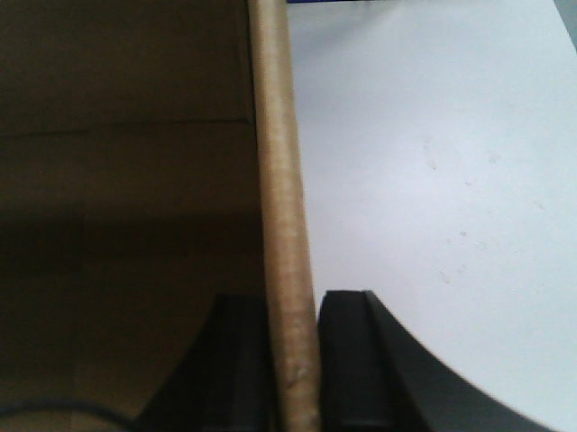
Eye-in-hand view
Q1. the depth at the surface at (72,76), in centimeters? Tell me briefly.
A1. The camera is separated from the surface at (72,76) by 26.4 centimeters.

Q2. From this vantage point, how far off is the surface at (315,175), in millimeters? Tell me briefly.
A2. The estimated depth of the surface at (315,175) from the camera is 449 millimeters.

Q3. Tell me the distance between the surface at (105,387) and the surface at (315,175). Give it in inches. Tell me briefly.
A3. A string stretched from the surface at (105,387) to the surface at (315,175) would measure 10.3 inches.

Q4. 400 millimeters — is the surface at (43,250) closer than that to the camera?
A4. Yes

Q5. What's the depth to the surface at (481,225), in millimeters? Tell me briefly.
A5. From where the picture was taken, the surface at (481,225) is about 425 millimeters away.

